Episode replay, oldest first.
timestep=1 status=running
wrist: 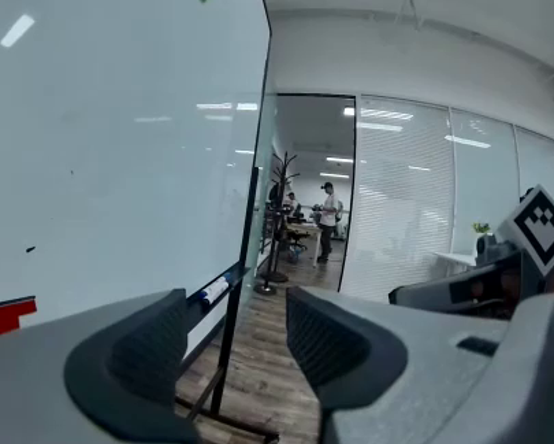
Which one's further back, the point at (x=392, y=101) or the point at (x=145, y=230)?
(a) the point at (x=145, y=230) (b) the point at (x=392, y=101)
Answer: (b)
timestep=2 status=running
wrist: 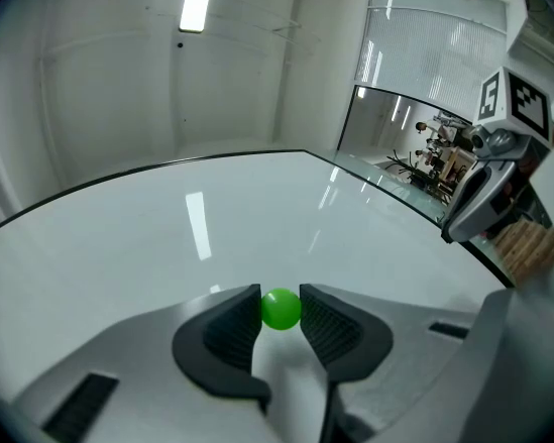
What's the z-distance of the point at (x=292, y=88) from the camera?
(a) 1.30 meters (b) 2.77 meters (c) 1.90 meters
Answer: (c)
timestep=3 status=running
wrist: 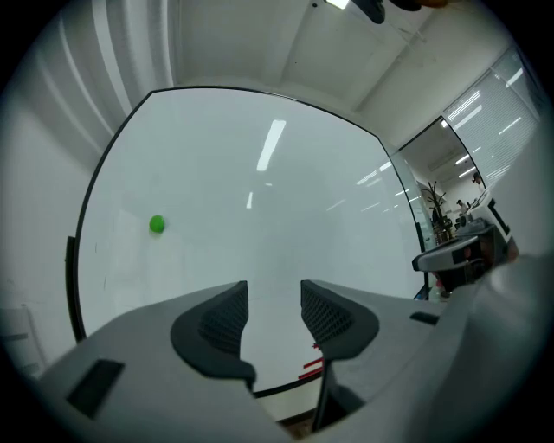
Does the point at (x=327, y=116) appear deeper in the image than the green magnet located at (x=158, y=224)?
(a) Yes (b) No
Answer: (a)
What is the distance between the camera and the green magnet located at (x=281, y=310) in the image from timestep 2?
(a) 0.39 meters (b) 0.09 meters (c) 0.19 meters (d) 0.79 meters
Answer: (b)
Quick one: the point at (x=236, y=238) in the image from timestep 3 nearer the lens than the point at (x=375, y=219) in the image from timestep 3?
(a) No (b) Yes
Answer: (b)
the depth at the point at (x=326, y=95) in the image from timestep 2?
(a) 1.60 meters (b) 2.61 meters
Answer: (a)
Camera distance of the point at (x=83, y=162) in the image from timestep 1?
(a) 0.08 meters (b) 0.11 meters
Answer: (b)
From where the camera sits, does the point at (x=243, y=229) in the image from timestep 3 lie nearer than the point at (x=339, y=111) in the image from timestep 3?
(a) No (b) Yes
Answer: (b)
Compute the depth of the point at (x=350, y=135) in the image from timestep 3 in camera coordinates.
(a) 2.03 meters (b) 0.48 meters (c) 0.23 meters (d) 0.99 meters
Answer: (b)
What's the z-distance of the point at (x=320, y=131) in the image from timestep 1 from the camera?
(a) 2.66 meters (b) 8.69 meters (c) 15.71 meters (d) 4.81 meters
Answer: (a)
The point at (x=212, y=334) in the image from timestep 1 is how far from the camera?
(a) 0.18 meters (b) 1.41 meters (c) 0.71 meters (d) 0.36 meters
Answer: (b)
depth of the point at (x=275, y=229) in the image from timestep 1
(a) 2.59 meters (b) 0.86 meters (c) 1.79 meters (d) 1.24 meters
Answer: (a)
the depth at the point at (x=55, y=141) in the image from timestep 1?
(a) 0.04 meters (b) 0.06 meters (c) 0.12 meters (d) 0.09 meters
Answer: (d)
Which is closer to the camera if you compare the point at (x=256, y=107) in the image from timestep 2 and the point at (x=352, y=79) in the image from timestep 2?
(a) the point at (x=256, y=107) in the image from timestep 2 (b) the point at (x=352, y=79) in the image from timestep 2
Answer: (b)
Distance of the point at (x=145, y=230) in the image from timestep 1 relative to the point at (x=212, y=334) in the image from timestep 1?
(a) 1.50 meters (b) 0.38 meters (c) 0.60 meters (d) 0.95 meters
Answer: (a)
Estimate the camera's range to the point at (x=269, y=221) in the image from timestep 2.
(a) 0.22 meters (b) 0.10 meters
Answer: (a)
